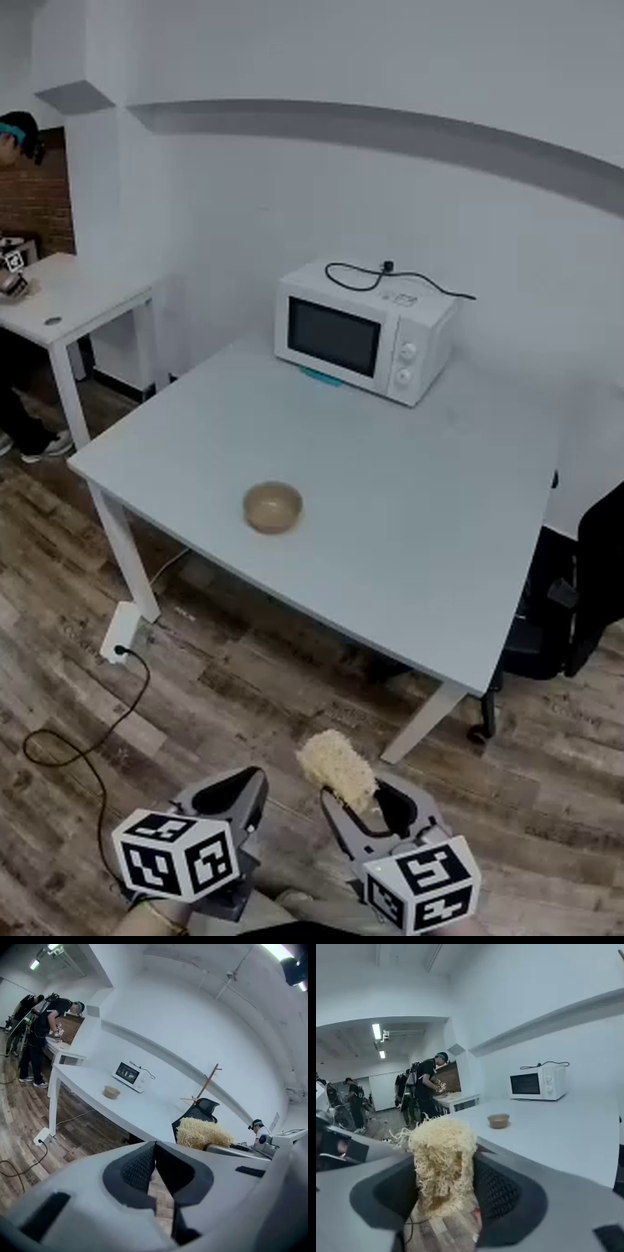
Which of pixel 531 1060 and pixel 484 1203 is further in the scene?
pixel 531 1060

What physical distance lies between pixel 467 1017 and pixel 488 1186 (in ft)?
7.37

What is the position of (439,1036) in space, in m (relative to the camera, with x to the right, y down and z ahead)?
(-0.714, -1.529, 2.868)

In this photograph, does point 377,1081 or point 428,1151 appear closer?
point 428,1151

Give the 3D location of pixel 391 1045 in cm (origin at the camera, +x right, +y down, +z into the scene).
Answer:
(-318.6, -217.8, 434.7)

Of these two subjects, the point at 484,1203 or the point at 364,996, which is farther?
the point at 364,996

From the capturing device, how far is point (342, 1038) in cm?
276.4

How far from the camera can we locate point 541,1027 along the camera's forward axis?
1.16m

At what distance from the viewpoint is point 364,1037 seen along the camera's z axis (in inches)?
131.36

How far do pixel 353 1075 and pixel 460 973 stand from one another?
566.5 cm

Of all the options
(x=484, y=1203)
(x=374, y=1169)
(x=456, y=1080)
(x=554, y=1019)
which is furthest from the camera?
(x=456, y=1080)

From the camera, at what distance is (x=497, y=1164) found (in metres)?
0.09

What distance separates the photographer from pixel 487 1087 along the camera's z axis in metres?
2.07

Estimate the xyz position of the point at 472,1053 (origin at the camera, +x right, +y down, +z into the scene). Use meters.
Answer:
(0.057, -0.759, 2.102)

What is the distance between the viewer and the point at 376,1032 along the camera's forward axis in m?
2.73

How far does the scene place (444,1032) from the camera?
84.99 inches

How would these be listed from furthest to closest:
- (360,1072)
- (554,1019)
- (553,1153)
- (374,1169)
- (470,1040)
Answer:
(360,1072), (470,1040), (554,1019), (553,1153), (374,1169)

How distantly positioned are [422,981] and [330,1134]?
2.68 metres

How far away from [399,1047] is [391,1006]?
393.9cm

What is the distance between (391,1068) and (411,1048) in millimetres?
1286

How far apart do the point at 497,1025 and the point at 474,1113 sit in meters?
1.19

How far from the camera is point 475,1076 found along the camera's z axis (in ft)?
6.97

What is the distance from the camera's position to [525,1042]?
53.74 inches
